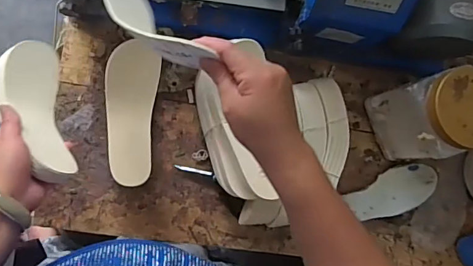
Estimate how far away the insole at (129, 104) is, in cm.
67.9
